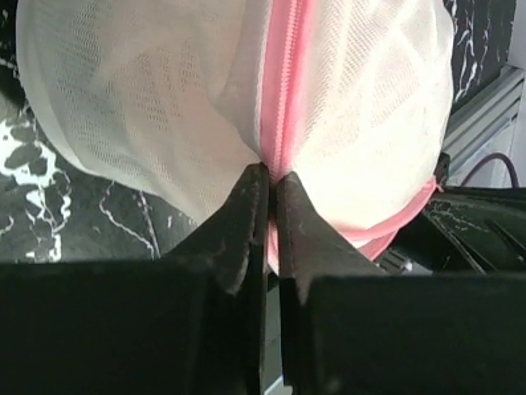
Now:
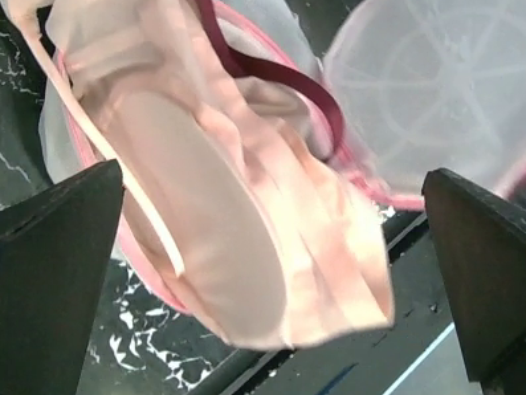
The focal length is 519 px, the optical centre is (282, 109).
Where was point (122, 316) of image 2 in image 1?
hidden
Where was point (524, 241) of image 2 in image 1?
on the gripper
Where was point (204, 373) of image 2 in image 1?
hidden
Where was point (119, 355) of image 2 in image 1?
out of view
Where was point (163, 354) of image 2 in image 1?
hidden
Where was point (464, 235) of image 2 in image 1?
on the gripper
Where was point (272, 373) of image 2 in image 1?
hidden
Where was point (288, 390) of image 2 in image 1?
out of view
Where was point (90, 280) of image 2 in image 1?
on the gripper
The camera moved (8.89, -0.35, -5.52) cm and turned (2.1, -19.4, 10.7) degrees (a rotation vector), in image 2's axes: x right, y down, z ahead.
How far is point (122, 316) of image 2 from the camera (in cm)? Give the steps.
Match in image 1: hidden, so can't triangulate
Depth by eye ≈ 35.7 cm
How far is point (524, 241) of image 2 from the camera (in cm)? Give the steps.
Match in image 1: it moves with the camera, so can't triangulate
Depth by eye ≈ 9.0 cm
